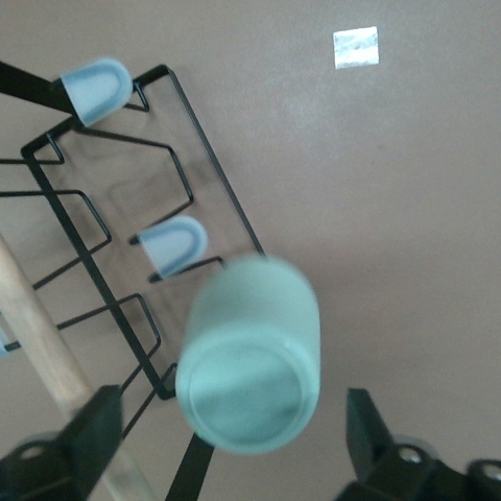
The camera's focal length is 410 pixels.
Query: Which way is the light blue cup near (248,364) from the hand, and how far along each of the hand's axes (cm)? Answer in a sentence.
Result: I'd say 0.4cm right, 1.3cm up and 0.4cm forward.
